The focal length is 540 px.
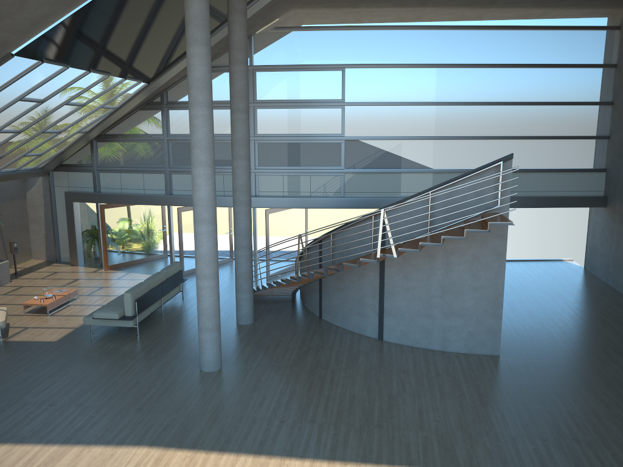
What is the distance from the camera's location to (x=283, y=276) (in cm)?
1530

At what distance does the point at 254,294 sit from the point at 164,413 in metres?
5.15

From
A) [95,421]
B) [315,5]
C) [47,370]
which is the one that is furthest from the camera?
[315,5]

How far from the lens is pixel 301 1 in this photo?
1303cm

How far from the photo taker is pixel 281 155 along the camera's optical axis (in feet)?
48.3

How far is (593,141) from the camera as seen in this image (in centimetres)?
1471

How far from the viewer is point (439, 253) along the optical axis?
971cm

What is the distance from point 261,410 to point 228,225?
9548 millimetres

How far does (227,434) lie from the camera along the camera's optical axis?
23.8ft

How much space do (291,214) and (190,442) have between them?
30.4 ft

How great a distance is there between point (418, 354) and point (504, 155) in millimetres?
7244

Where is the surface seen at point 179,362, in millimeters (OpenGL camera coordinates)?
(-2344, -2280, -9558)

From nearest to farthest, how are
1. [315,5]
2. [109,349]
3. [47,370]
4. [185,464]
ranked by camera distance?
[185,464]
[47,370]
[109,349]
[315,5]

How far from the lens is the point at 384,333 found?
10486 millimetres

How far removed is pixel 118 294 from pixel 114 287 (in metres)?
0.63

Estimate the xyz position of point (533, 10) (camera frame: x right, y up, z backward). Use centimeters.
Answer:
(577, 580, -1399)

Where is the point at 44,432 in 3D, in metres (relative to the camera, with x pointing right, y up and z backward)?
(-3.62, -2.70, -7.31)

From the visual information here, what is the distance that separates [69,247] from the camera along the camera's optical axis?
1650 centimetres

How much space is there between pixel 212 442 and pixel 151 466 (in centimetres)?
82

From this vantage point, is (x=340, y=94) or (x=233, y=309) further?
(x=340, y=94)

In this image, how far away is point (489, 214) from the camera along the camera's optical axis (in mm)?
8943

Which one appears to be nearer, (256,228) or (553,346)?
(553,346)

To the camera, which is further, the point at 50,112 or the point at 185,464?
the point at 50,112
